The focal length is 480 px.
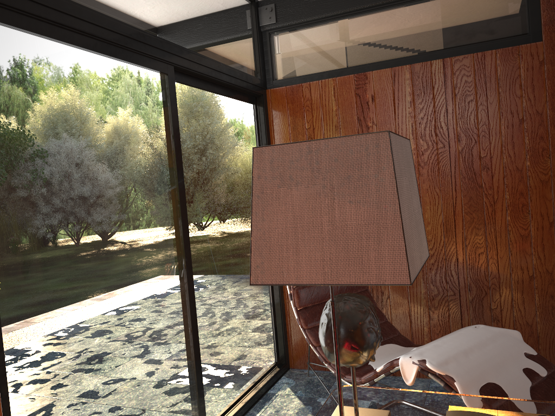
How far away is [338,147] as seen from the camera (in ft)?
2.93

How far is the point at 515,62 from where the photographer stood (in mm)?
2724

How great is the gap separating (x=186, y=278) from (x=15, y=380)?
954mm

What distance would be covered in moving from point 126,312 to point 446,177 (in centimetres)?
200

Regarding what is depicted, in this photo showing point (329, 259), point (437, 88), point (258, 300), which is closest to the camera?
point (329, 259)

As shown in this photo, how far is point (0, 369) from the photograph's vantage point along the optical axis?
1429mm

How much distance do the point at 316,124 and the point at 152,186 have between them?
1.42 metres

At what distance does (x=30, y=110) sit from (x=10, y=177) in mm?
241

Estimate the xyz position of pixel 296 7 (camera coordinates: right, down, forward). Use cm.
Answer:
(12, -133, 320)

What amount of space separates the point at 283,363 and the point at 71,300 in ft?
6.54

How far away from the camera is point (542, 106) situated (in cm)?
269

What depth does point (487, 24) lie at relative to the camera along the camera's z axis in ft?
9.18

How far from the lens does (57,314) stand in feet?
5.36

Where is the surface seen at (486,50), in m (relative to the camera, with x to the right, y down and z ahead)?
(1.22, -0.92, 2.80)

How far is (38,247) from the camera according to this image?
1580 millimetres

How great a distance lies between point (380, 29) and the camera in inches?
119

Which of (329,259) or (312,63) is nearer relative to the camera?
(329,259)

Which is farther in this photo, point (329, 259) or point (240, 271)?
point (240, 271)

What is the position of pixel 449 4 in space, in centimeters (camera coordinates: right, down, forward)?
(102, -122, 287)

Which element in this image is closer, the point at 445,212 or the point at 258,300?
the point at 445,212

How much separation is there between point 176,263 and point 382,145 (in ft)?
5.28

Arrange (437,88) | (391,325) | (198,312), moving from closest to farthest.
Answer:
(198,312)
(391,325)
(437,88)

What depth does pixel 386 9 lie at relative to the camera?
3.01m
